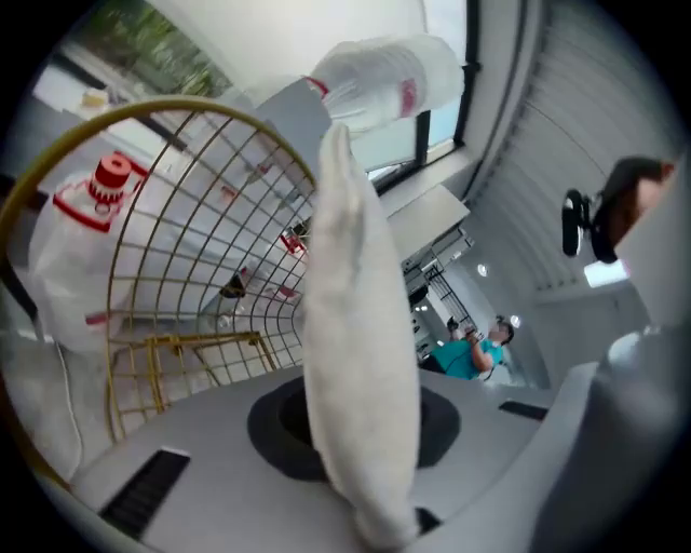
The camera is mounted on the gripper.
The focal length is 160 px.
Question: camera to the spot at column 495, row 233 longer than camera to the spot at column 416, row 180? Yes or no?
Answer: Yes.

